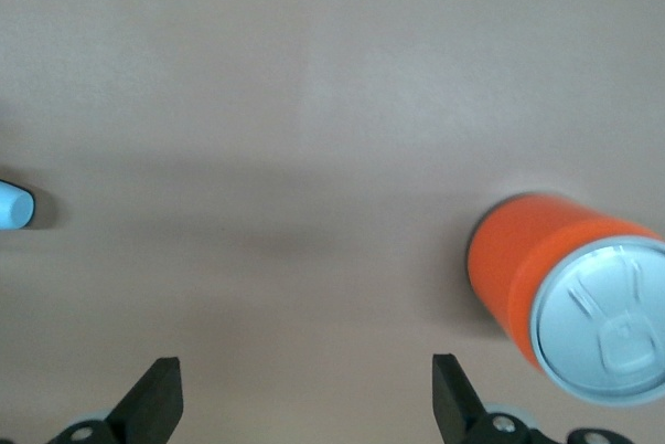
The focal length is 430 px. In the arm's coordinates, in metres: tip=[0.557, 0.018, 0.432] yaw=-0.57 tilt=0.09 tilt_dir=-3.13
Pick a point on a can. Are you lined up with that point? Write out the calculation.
Can: at (580, 305)
Going straight down, the gripper lands at: (349, 196)
Offset right in the picture ≈ 0.222 m
Offset up in the picture ≈ -0.073 m
Picture right, in the arm's axes = (cos(yaw), sin(yaw)) = (cos(-0.57), sin(-0.57)) = (0.842, -0.540)
Picture up, in the arm's axes = (-sin(yaw), cos(yaw)) = (0.540, 0.842)
Move = offset right × picture right + offset up × picture up = 0.222 × (0.842, -0.540) + (-0.073) × (0.540, 0.842) = (0.148, -0.181) m
Goal = tip + move = (0.557, 0.018) + (0.148, -0.181) = (0.705, -0.163) m
Length of the move = √(0.148² + (-0.181)²) = 0.234 m
Lined up (within 0.02 m)? 0.234 ≥ 0.02, so no
